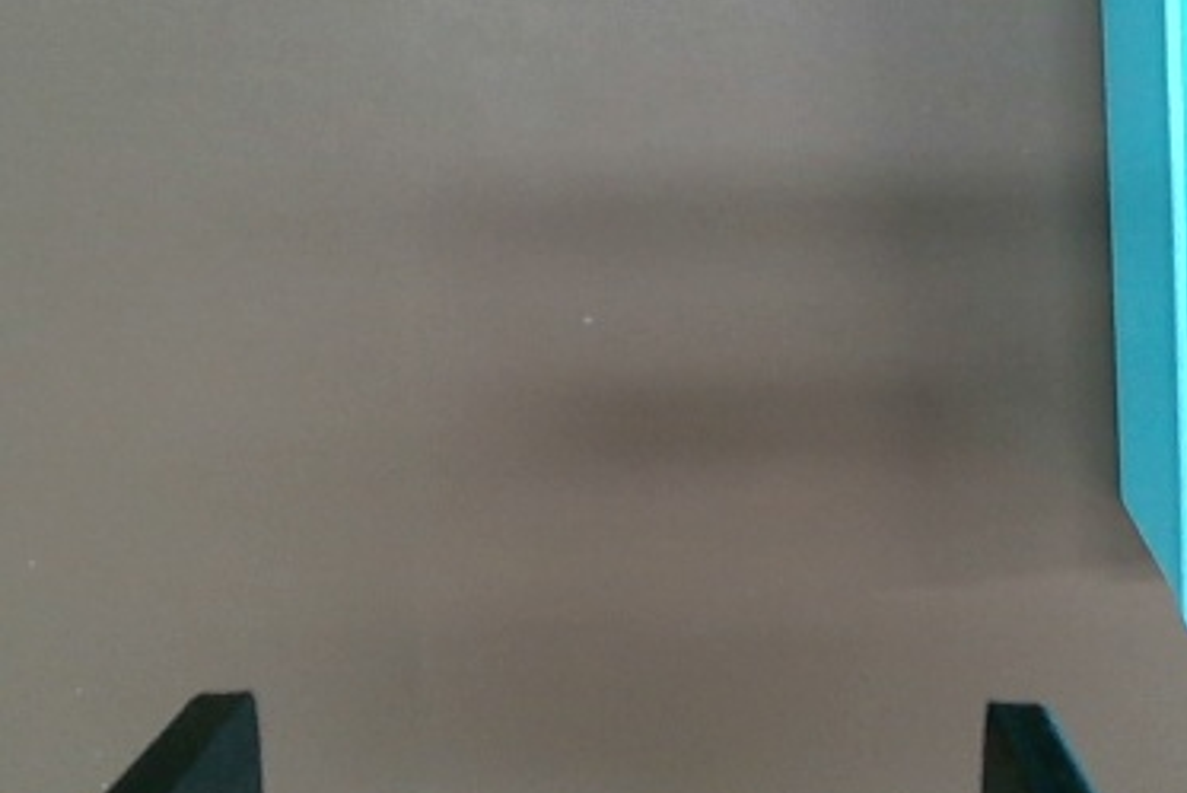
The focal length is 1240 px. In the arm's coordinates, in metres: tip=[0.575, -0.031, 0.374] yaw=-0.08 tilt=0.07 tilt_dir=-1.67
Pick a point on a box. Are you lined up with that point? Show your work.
Box: at (1134, 221)
Where the gripper would land: (681, 259)
Gap right in the image ~ 0.180 m
Gap up in the image ~ 0.021 m
Image right, in the arm's axes = (cos(yaw), sin(yaw)) = (cos(-0.08), sin(-0.08)) = (0.997, -0.080)
Image up, in the arm's axes = (-sin(yaw), cos(yaw)) = (0.080, 0.997)
Move = gap right * image right + gap up * image up = 0.180 * (0.997, -0.080) + 0.021 * (0.080, 0.997) = (0.181, 0.007) m
Goal = tip + move = (0.575, -0.031) + (0.181, 0.007) = (0.756, -0.024) m
Distance to move = sqrt(0.181**2 + 0.007**2) = 0.181 m
Lined up (within 0.02 m)? 0.181 >= 0.02, so no
